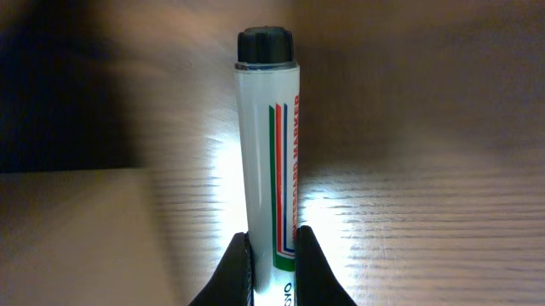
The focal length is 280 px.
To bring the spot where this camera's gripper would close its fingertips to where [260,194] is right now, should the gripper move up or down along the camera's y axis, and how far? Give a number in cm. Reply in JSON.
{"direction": "up", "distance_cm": 2.4}

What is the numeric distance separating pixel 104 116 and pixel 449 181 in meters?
0.147

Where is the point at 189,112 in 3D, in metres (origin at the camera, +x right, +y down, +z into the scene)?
(-0.034, -0.016, 0.115)

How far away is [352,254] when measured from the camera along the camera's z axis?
0.125 meters

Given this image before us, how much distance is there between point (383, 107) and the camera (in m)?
0.102

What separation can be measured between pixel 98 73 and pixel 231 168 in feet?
0.226

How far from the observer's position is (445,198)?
10.9 cm

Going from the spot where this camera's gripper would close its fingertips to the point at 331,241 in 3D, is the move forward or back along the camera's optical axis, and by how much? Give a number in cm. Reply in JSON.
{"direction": "forward", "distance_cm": 2.9}

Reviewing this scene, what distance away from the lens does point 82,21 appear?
11.0cm

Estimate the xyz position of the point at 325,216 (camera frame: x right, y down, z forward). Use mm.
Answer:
(24, 28, 120)

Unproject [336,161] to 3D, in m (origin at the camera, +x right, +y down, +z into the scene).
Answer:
(0.027, 0.004, 0.112)

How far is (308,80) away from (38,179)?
0.143m

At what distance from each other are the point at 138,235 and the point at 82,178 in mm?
39

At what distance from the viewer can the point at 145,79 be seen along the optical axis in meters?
0.114

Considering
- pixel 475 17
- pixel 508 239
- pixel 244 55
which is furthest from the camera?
pixel 508 239

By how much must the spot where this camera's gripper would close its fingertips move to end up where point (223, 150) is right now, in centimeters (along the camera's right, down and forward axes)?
(-2.0, -3.6, 2.3)

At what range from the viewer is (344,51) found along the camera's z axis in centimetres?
9.8

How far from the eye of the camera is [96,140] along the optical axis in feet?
0.415

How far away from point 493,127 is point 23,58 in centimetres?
19.1

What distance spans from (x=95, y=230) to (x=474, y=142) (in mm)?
179

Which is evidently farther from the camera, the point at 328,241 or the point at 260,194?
the point at 328,241

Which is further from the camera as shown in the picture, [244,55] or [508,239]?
[508,239]

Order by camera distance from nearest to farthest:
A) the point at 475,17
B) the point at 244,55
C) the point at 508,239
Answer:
the point at 244,55
the point at 475,17
the point at 508,239

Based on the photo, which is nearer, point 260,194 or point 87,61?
point 260,194

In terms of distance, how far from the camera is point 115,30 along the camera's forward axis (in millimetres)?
109

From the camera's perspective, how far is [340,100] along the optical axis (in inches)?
4.09

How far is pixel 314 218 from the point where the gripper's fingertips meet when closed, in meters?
0.034
